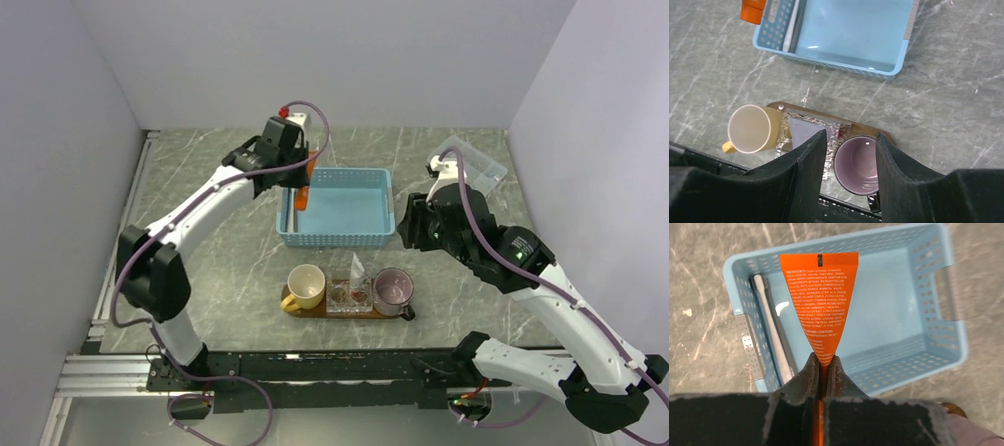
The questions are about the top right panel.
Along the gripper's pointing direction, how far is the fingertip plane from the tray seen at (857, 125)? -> 153 millimeters from the fingertips.
